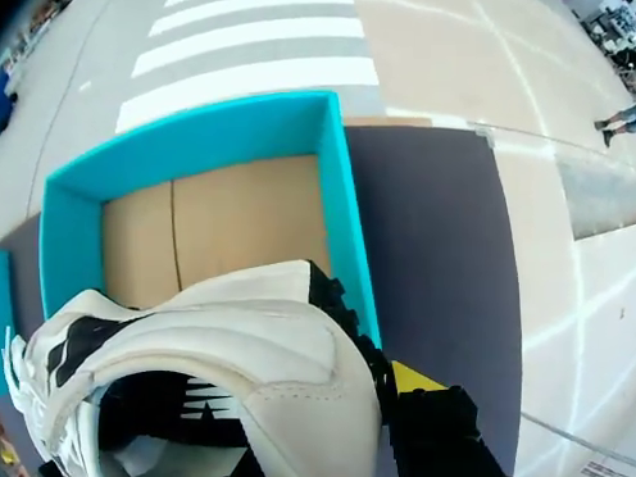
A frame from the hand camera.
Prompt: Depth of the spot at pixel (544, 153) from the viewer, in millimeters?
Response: 1340

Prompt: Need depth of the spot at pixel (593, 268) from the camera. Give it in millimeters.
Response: 1257

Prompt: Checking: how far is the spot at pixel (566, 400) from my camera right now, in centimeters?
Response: 108.8

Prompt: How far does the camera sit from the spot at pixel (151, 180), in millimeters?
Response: 322

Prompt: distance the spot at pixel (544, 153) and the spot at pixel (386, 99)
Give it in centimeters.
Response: 121.2

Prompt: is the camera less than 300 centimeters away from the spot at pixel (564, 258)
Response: yes

